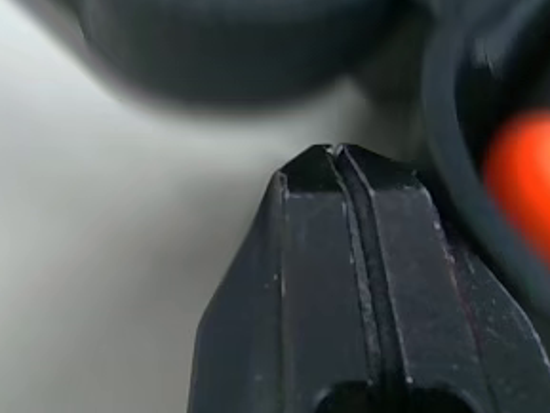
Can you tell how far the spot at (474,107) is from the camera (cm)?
Approximately 9.5 centimeters.
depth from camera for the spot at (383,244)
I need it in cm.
Approximately 6.9 centimeters.
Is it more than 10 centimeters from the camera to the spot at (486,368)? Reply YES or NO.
NO.
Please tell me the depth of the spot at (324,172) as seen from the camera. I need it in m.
Approximately 0.084 meters.
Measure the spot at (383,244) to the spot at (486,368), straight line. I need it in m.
Approximately 0.014 meters.
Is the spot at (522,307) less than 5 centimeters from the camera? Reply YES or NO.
NO.
